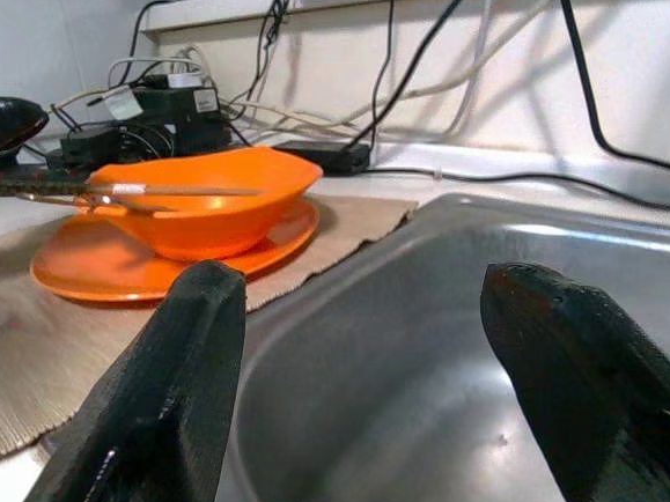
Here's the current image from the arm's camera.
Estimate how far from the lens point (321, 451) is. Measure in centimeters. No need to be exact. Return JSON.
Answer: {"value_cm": 33}
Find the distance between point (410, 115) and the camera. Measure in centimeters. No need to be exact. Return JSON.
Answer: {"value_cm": 56}
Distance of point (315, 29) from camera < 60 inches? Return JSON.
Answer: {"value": true}
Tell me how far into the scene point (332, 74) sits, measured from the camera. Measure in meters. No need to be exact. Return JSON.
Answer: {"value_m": 0.61}
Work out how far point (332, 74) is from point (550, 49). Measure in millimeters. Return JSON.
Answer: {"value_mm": 273}
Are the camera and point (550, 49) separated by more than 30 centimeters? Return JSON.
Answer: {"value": true}
